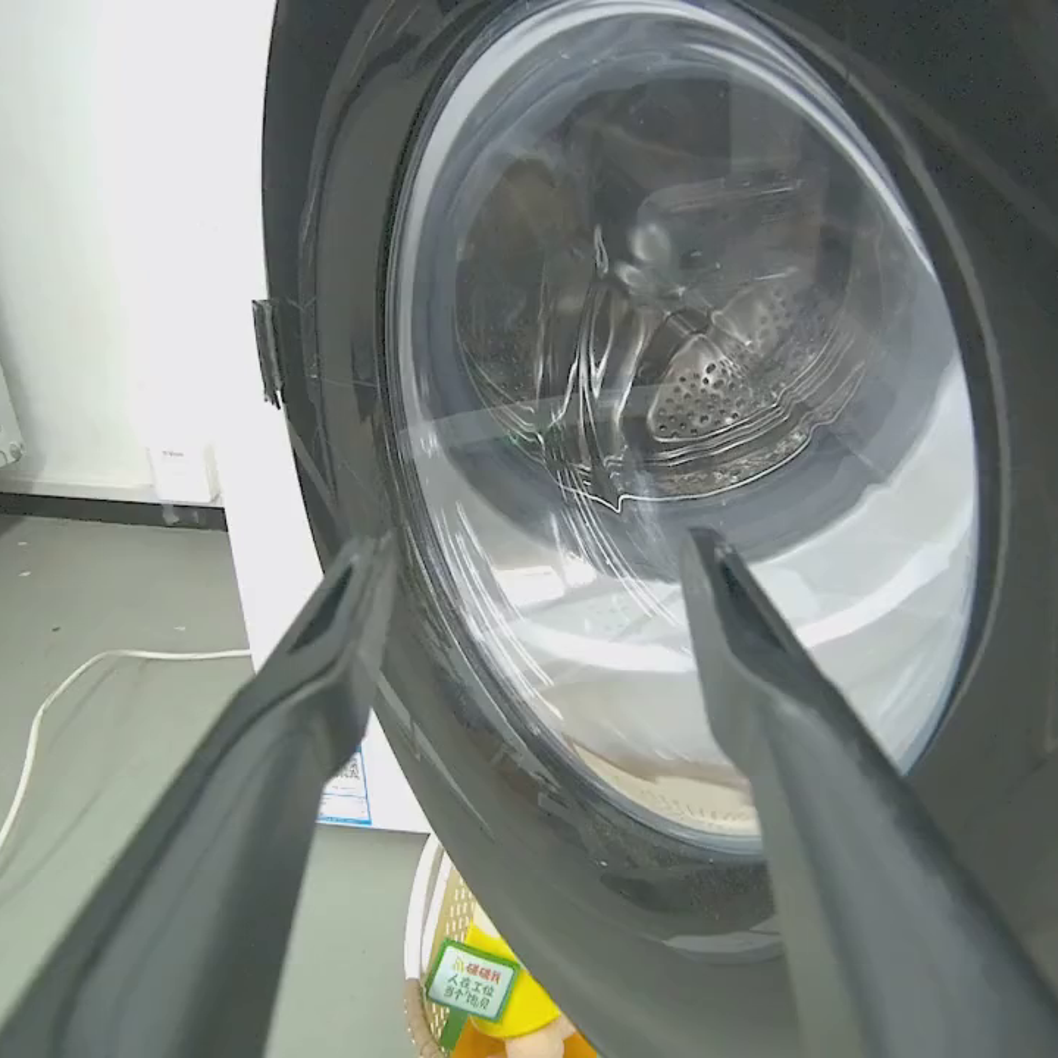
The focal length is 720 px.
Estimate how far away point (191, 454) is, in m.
1.094
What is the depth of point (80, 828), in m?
0.671
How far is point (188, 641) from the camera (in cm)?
91.8
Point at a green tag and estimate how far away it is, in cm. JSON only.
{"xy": [472, 982], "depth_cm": 42.9}
